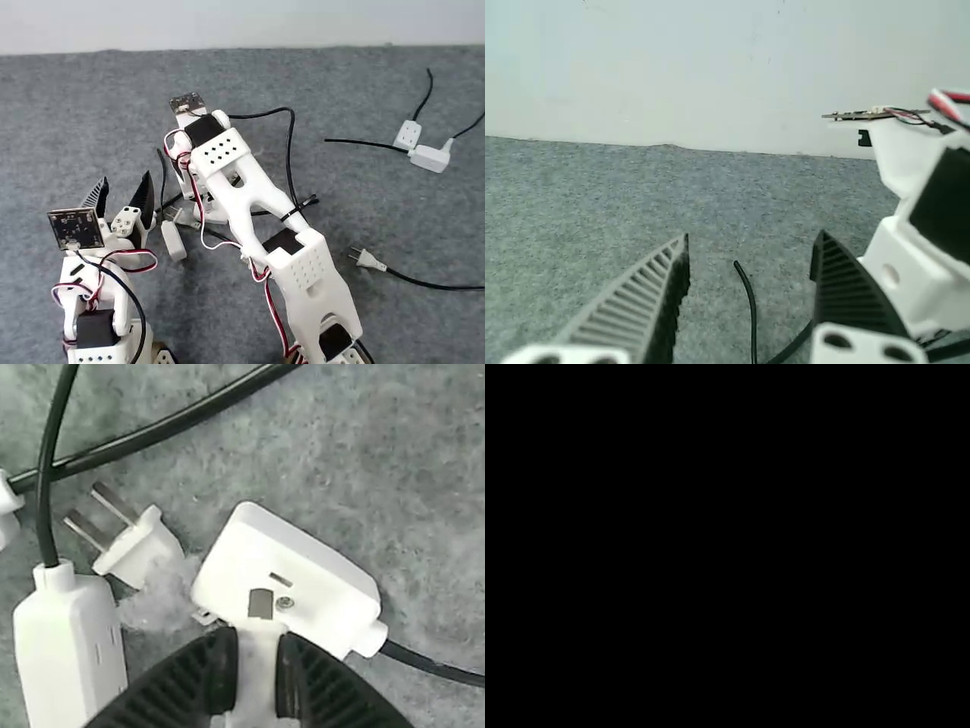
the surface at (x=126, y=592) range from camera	176 mm
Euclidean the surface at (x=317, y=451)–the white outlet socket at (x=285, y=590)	40 mm
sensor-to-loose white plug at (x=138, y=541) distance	160 mm
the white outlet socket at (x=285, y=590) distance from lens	150 mm
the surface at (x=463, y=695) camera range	178 mm
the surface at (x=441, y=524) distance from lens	158 mm
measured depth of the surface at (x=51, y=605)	155 mm
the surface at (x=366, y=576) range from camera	161 mm
